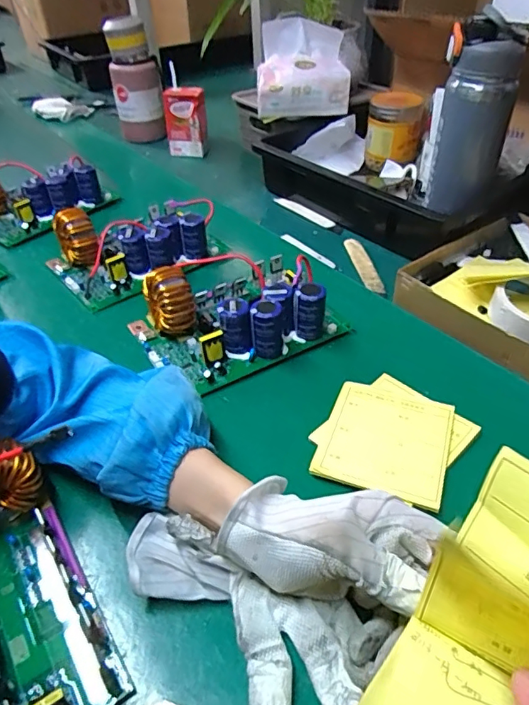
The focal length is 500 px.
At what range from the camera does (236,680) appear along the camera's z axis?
283 millimetres

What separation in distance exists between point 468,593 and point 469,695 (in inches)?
1.78

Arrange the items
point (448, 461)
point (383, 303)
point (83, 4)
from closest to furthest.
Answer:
point (448, 461)
point (383, 303)
point (83, 4)

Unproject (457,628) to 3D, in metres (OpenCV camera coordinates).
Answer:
(0.091, 0.130, 0.236)

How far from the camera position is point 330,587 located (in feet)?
0.978

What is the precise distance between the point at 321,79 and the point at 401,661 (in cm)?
79.2

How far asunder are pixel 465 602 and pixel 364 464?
0.519 ft

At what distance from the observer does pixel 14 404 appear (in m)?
0.349

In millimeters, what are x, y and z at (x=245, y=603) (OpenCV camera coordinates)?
(-11, 150, 300)

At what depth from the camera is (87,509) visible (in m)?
0.370

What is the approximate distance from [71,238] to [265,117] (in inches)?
16.41

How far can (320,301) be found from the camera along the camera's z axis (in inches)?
18.50

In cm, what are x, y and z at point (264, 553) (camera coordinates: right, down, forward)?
(0.0, 11.5, 28.7)

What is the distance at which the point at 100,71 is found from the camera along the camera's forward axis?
138.5 centimetres

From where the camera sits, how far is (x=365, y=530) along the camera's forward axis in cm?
27.8

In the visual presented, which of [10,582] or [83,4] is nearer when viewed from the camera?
[10,582]

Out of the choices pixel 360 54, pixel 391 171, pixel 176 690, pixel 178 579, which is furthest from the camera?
pixel 360 54

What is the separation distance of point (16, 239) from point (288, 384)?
1.577 ft

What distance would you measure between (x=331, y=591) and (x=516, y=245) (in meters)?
0.480

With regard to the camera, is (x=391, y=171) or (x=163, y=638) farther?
(x=391, y=171)

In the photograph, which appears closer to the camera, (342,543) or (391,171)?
(342,543)

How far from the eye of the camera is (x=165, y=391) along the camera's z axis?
13.90 inches

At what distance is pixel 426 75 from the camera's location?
80.9cm
